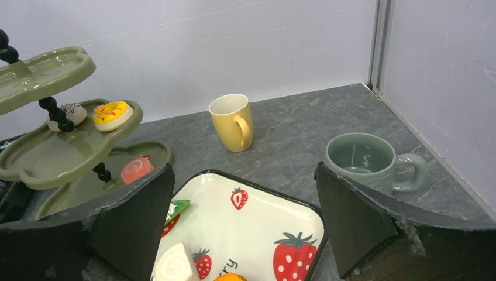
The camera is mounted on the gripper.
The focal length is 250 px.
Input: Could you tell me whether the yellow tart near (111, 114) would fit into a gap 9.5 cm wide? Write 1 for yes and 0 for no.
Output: 1
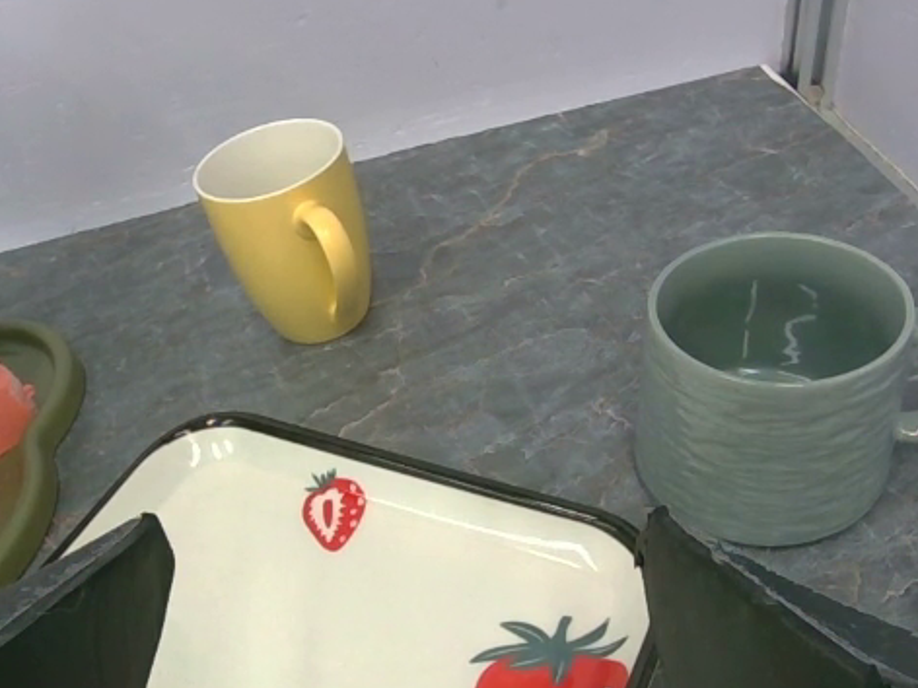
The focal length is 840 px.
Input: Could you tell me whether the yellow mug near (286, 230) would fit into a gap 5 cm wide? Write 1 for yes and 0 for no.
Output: 0
